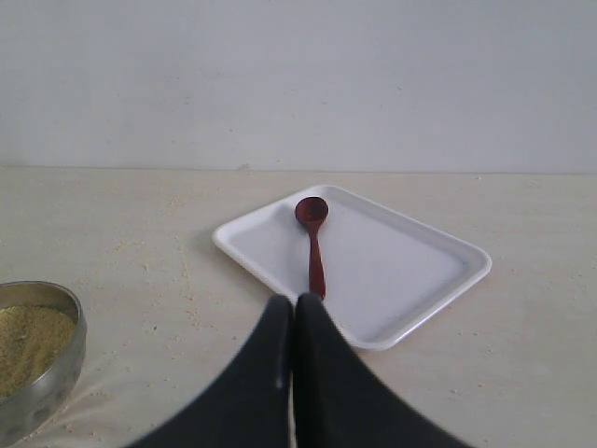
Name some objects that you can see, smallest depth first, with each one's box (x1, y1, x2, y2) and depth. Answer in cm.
metal bowl: [0, 282, 87, 448], 28.7 cm
brown granular material: [0, 306, 76, 399], 36.7 cm
white tray: [214, 186, 492, 350], 46.8 cm
dark red spoon: [295, 197, 328, 299], 56.4 cm

